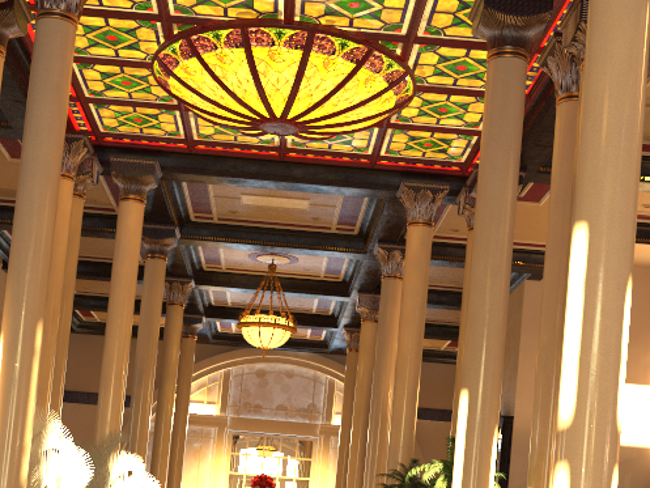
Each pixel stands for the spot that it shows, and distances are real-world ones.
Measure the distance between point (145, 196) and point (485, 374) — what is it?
7.48 metres

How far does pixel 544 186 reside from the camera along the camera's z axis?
16.6 meters

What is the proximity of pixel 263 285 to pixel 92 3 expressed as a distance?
1218 centimetres

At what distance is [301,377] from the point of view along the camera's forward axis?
31.4m

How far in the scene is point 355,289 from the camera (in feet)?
74.9

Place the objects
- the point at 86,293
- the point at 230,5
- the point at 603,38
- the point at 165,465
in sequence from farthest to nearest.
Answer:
1. the point at 86,293
2. the point at 165,465
3. the point at 230,5
4. the point at 603,38

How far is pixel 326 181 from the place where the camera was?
16212mm

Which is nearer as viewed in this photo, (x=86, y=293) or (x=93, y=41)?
(x=93, y=41)

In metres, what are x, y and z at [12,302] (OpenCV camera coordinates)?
(-2.63, 0.49, 9.56)

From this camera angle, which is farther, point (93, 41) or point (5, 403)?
point (93, 41)

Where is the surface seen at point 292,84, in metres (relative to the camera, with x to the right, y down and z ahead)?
(-0.38, -1.63, 12.36)

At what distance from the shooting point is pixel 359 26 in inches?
470

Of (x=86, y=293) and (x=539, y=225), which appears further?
(x=86, y=293)

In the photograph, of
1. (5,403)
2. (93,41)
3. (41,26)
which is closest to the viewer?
(5,403)

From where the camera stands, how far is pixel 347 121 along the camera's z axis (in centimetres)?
1319

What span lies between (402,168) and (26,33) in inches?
243

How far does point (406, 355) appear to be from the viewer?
50.1 feet

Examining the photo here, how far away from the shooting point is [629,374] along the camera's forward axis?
20580 millimetres

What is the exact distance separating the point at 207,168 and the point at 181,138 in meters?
0.72

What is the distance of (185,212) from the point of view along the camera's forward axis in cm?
1912

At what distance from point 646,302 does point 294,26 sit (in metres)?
11.4

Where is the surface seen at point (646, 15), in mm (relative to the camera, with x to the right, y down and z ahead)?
(1766, -1243, 6704)

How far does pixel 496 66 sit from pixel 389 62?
2.32 m
